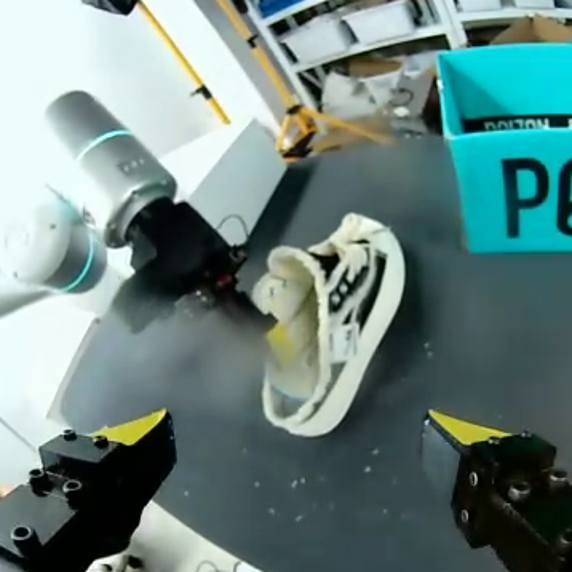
Is it wrong to say the teal shoebox isn't to the right of the shoe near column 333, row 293?
(A) no
(B) yes
B

Looking at a transparency of this image from the side where it reads correctly, is the teal shoebox to the right or left?
(A) right
(B) left
A

Printing this photo line by line beginning at the top, would the teal shoebox start printing later than the shoe?
(A) yes
(B) no
B

